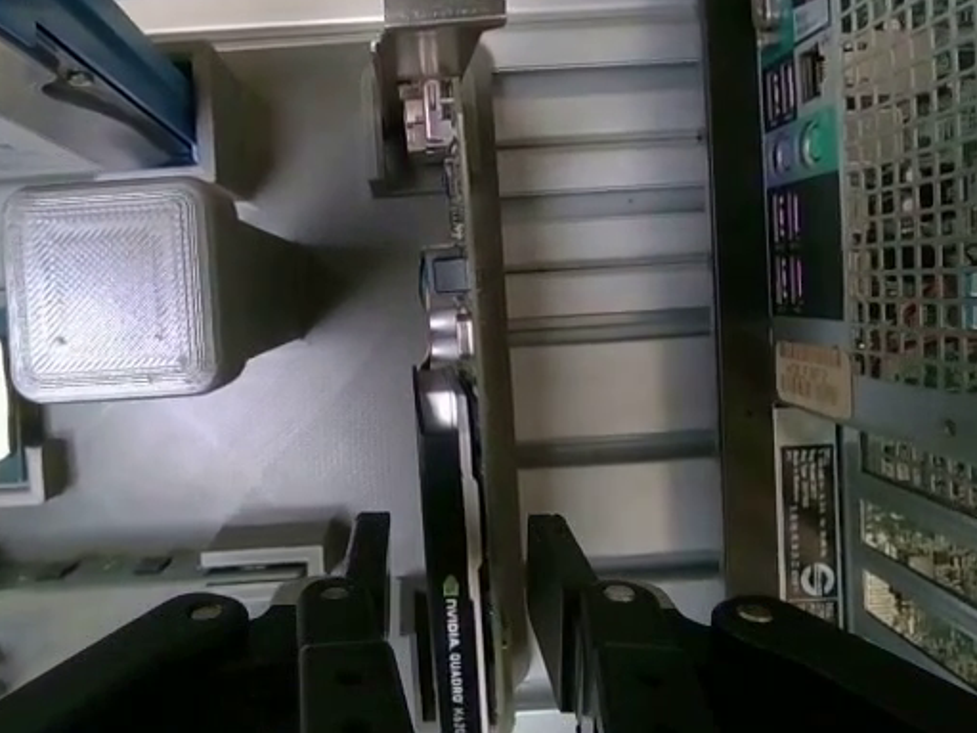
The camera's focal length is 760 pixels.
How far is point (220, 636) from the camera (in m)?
0.100
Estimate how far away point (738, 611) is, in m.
0.108
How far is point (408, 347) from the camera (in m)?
0.236
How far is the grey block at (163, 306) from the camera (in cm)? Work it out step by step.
Real size ≈ 2.9 cm
Opposite edges: (156, 176), (169, 396)
Size in the image = sqrt((169 - 156)^2 + (396 - 176)^2) = 220 px
Depth = focal length * real size / size in the image = 760 * 2.9 / 220 = 10.0 cm
